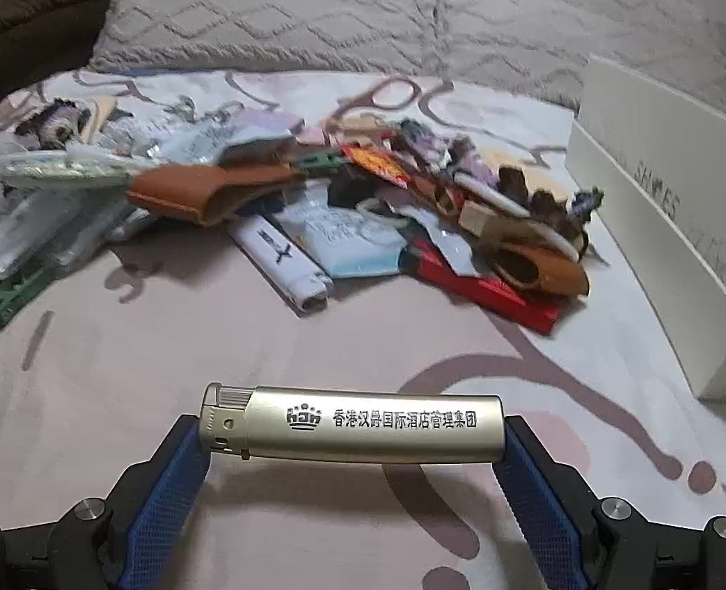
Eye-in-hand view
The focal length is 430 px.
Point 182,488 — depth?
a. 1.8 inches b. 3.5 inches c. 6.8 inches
b. 3.5 inches
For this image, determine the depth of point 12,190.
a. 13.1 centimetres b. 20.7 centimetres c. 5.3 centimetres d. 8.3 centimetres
b. 20.7 centimetres
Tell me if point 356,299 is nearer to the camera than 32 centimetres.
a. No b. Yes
b. Yes
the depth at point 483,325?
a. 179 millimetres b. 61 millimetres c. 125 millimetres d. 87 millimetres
a. 179 millimetres
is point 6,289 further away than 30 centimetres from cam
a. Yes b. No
b. No
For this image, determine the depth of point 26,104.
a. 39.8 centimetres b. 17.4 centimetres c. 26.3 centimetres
a. 39.8 centimetres
